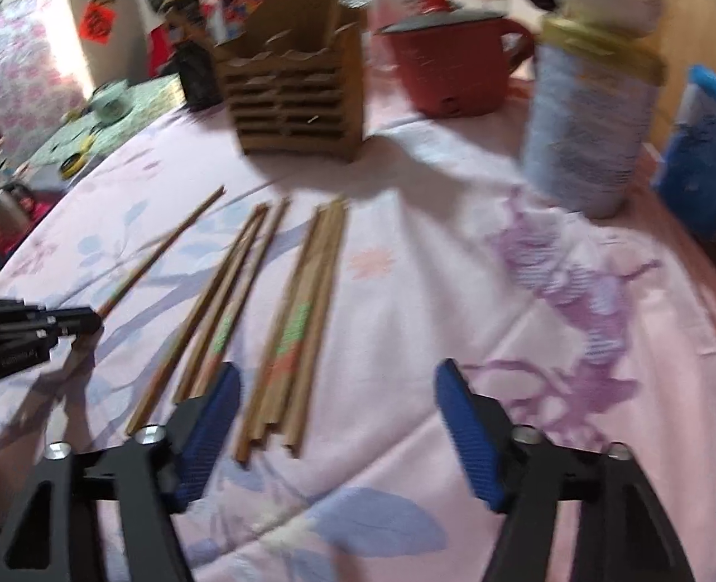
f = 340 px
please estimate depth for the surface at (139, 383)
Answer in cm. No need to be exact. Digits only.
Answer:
19
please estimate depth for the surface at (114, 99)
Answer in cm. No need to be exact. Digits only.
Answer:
117
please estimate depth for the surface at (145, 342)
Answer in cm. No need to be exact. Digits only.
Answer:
21
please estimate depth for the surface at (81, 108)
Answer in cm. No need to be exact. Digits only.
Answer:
154
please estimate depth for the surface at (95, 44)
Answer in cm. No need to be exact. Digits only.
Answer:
153
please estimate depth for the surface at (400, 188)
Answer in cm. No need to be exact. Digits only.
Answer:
30
